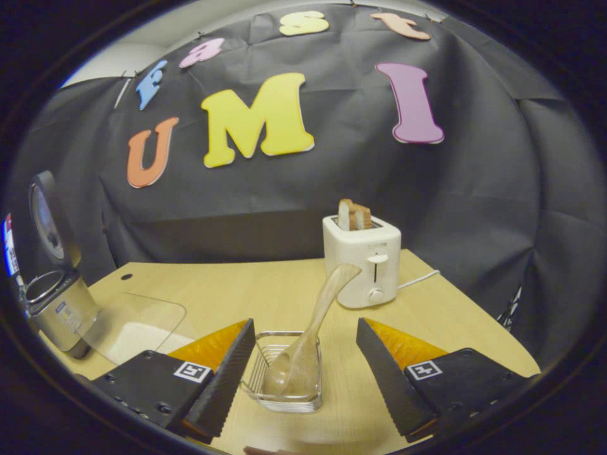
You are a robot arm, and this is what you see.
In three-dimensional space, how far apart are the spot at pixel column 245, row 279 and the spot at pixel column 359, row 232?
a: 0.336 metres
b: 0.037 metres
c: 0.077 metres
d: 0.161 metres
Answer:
a: 0.336 metres
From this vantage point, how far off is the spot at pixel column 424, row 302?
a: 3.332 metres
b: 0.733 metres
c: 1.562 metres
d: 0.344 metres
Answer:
d: 0.344 metres
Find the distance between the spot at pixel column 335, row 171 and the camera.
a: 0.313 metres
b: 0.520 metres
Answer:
b: 0.520 metres
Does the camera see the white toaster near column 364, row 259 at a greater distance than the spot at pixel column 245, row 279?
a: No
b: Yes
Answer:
a: No
